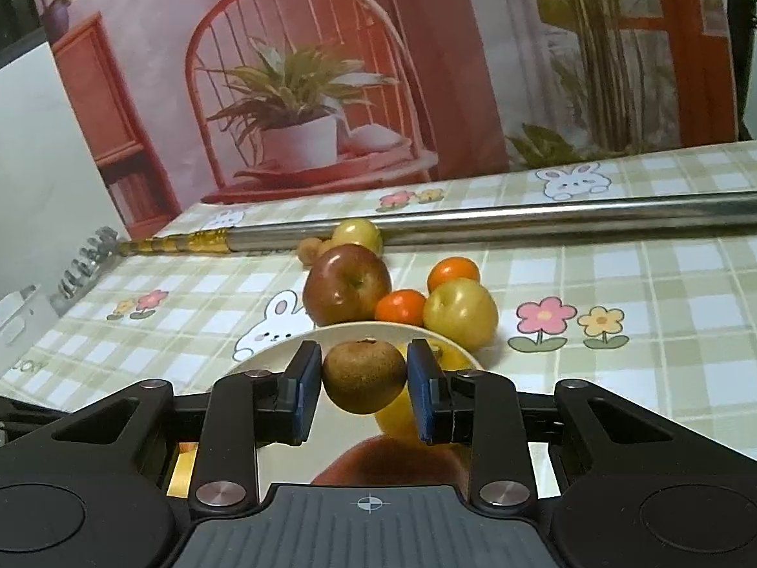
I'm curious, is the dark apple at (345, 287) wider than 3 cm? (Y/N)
Y
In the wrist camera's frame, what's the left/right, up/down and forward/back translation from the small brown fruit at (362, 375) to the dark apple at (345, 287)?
Left: 1.4 cm, up: 0.3 cm and forward: 20.9 cm
